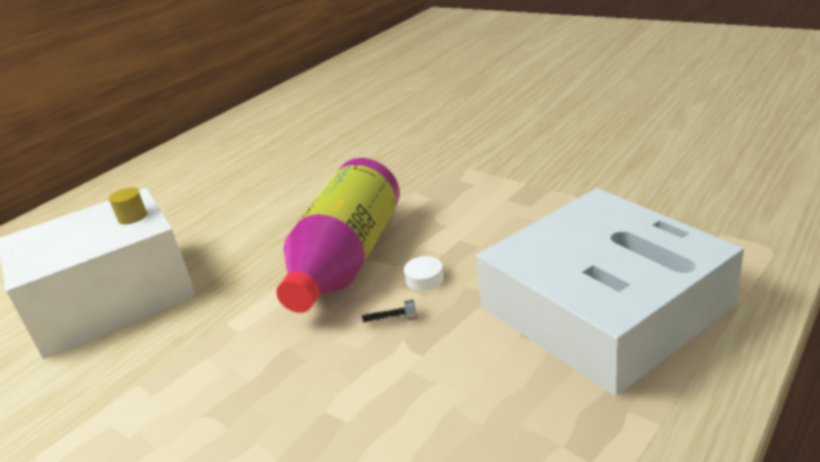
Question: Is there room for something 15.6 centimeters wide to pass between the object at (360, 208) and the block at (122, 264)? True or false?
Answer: false

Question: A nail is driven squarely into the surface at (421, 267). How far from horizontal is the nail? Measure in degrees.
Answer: 90°

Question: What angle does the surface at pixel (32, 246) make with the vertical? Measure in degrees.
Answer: 90°

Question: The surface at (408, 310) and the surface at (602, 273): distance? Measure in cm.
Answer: 14.6 centimeters

